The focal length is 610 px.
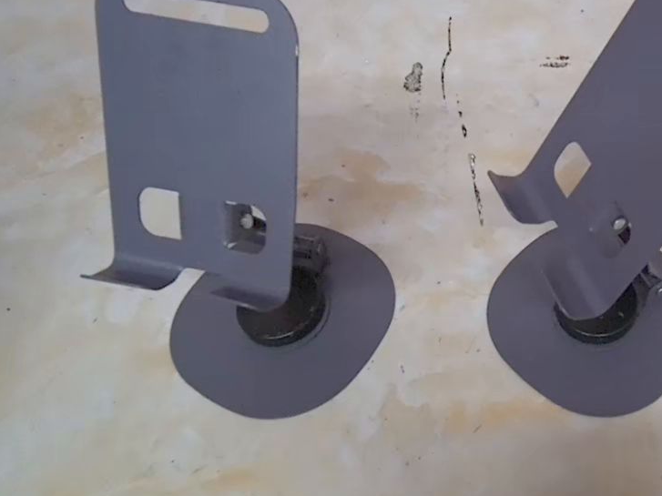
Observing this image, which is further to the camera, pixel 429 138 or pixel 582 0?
pixel 582 0

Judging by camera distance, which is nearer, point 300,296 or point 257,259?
point 257,259

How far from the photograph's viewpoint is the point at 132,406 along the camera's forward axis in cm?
25.7

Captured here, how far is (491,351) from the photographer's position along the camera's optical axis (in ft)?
0.753

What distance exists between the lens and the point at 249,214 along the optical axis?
8.35 inches

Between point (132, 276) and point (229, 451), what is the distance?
0.065m

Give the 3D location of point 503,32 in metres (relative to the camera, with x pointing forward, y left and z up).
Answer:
(0.342, -0.097, 0.112)

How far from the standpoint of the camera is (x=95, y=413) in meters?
0.259

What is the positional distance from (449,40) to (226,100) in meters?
0.191

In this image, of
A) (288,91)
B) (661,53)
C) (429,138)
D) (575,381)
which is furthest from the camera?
(429,138)

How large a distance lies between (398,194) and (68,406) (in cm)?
14.9

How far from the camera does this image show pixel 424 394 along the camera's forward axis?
0.742 ft

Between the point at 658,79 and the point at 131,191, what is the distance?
0.158m

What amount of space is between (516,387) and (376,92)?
174mm

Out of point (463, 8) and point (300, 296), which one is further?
point (463, 8)

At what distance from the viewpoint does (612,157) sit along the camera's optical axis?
0.171 meters

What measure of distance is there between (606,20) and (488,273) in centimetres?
17.7

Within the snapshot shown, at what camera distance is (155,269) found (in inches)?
8.55

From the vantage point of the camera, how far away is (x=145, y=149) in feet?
0.690

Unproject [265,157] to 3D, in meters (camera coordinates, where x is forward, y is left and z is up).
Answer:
(0.195, 0.015, 0.023)

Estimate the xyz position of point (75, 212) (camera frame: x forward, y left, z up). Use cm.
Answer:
(32.7, 10.5, 1.2)

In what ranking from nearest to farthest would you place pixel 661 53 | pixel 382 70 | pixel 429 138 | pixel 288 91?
1. pixel 661 53
2. pixel 288 91
3. pixel 429 138
4. pixel 382 70

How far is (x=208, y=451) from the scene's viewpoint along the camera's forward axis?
236 mm
